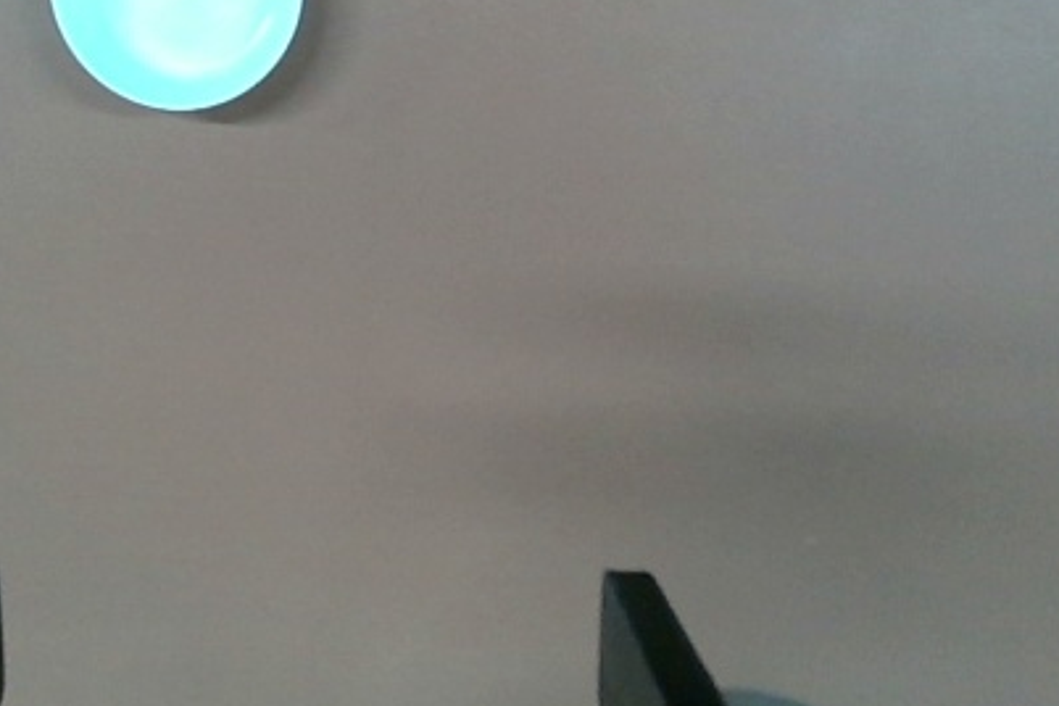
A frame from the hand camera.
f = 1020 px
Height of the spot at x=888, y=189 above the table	0.000 m.
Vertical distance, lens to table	0.539 m.
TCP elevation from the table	0.388 m.
